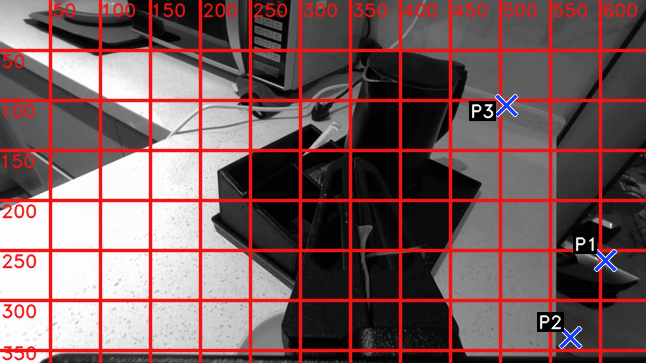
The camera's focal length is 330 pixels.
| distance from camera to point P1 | 55.2 inches |
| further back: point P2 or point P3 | point P2 |
